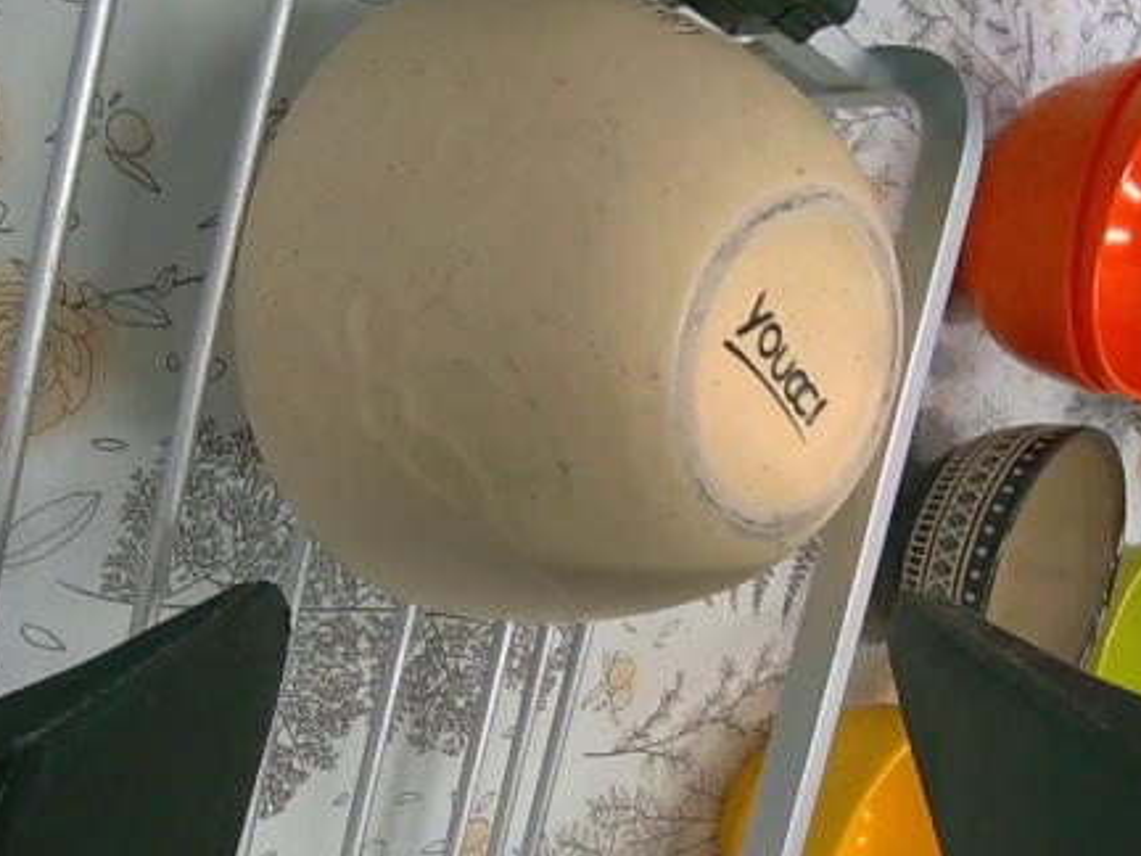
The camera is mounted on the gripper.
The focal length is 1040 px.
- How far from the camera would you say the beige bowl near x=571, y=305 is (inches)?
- Close to 5.0 inches.
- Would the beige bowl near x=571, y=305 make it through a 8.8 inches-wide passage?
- Yes.
